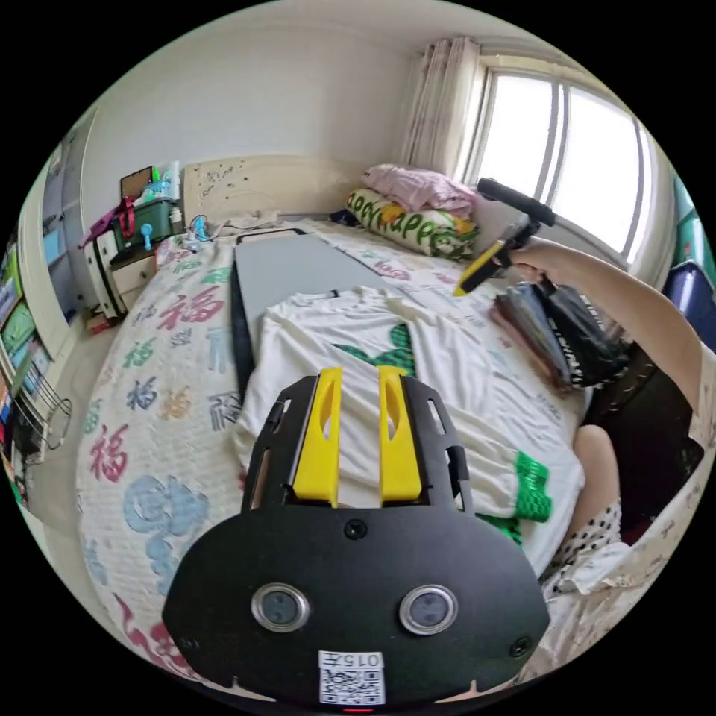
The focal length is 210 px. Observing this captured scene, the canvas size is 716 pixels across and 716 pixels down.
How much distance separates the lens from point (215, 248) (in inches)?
48.30

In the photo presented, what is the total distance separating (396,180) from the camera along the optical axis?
1478mm

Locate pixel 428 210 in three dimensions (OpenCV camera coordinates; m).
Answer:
(0.587, -1.331, 1.455)

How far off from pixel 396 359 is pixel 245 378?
0.395 m

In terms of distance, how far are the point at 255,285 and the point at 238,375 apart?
1.643ft

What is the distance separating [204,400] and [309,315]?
0.410 meters

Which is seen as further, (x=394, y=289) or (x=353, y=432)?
(x=394, y=289)

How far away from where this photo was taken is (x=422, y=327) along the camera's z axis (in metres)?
0.657

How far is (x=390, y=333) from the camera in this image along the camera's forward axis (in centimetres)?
64.9

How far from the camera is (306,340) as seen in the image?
57.4 centimetres

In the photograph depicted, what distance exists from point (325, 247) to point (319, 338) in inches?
38.30

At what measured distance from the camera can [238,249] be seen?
1.159 metres

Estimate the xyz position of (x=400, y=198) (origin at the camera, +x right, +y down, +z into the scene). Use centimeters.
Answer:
(37.3, -155.5, 156.7)

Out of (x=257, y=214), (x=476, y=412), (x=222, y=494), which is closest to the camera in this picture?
(x=222, y=494)

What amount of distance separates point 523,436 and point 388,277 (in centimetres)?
93.1

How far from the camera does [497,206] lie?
1388mm

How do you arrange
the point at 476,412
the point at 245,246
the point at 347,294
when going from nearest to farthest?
1. the point at 476,412
2. the point at 347,294
3. the point at 245,246

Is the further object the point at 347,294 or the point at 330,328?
the point at 347,294

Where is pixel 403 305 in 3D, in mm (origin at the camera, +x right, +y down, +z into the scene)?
(153, -215, 721)

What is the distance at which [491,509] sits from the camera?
29.2 centimetres

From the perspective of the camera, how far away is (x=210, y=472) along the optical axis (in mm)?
319

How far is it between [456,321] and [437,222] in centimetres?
121.2

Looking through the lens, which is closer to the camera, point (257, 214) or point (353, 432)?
point (353, 432)
